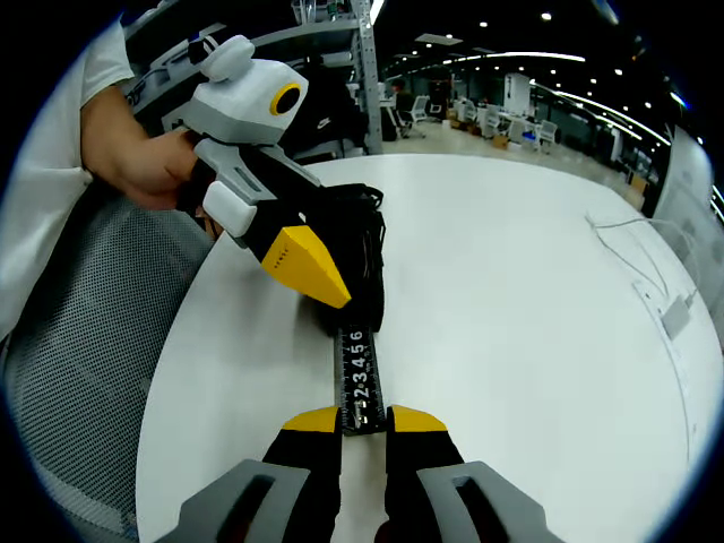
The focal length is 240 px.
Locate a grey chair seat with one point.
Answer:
(91, 373)

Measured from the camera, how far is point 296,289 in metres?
0.140

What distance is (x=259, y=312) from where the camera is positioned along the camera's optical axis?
0.621 ft

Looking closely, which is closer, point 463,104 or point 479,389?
point 479,389

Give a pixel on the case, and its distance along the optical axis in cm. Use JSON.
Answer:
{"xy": [351, 243], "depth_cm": 14.2}

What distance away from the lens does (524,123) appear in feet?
7.927

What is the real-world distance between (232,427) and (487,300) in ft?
0.710

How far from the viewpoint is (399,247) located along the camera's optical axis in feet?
0.770

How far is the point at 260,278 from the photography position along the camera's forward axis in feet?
0.720

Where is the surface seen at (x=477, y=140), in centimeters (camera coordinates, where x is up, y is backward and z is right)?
(232.9, -298.8, 179.8)

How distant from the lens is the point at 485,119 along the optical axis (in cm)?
269.7

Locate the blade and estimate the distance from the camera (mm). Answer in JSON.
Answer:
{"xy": [359, 379], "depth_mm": 123}

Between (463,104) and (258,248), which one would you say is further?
(463,104)

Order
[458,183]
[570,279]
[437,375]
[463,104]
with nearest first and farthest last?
1. [437,375]
2. [570,279]
3. [458,183]
4. [463,104]

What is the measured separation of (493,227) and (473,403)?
21.2 centimetres

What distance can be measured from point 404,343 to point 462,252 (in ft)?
0.389

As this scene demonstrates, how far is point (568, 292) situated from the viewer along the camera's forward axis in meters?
0.179

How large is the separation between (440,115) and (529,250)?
5.049m

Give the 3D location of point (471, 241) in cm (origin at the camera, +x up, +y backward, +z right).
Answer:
(4.9, -23.7, 11.4)

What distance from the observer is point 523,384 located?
13.0 cm
